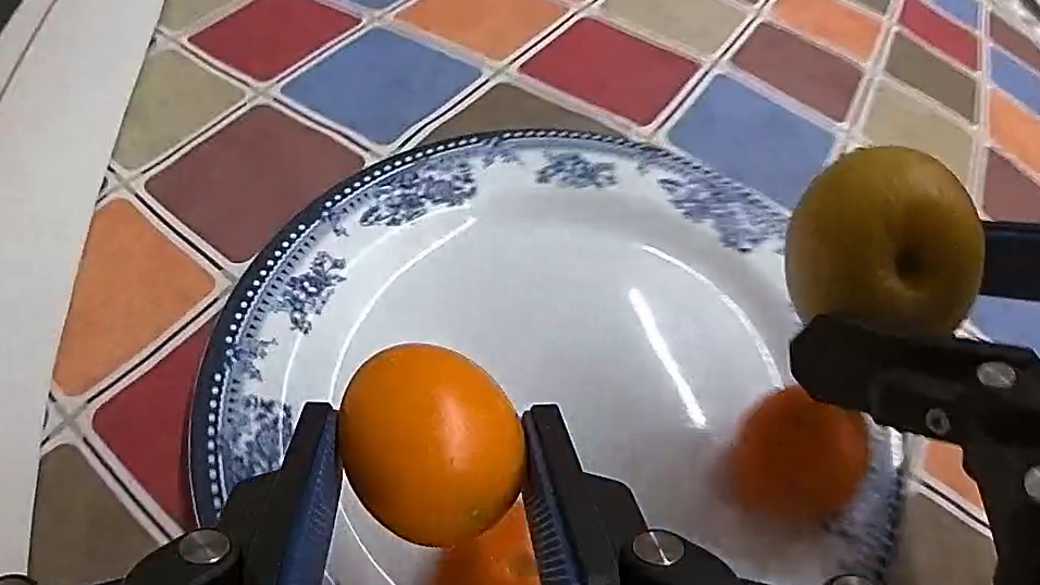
I'd like to know the width of the smooth round orange seen at (428, 430). Measure in m. Reply in plain English. Maybe 0.030 meters.
Please tell me the depth of the smooth round orange seen at (428, 430) as seen from the camera. Measure in m. Reply in plain English. It's about 0.103 meters away.
Please report the distance between the lens and the blue-and-white patterned china plate seen at (609, 277). Measure in m. Reply in plain English. Maybe 0.221 meters.
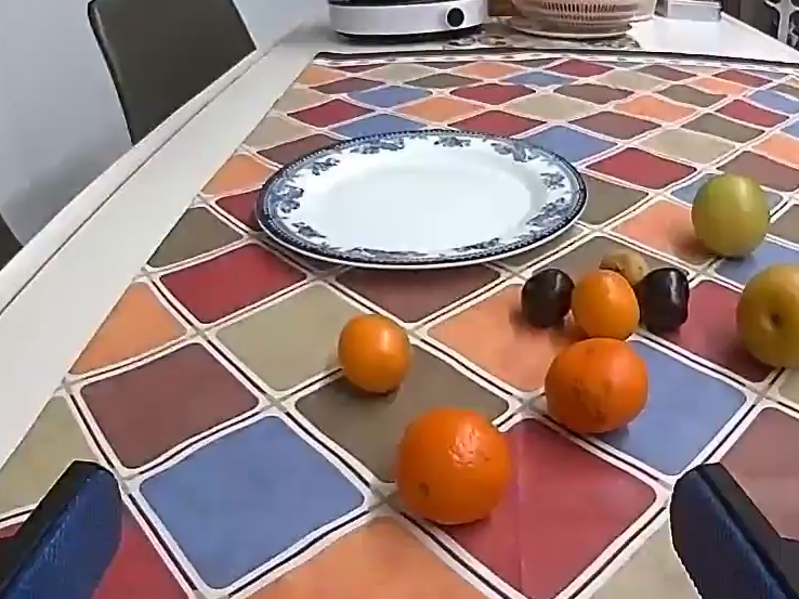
I'd like to know the width of the orange seen at (455, 459). Measure in m. Reply in plain English. Maybe 0.039 meters.
Please tell me the depth of the orange seen at (455, 459) as seen from the camera. Measure in m. Reply in plain English. It's about 0.210 meters away.
Please report the distance between the lens and the blue-rimmed white plate seen at (413, 195). Measure in m. Reply in plain English. Maybe 0.456 meters.
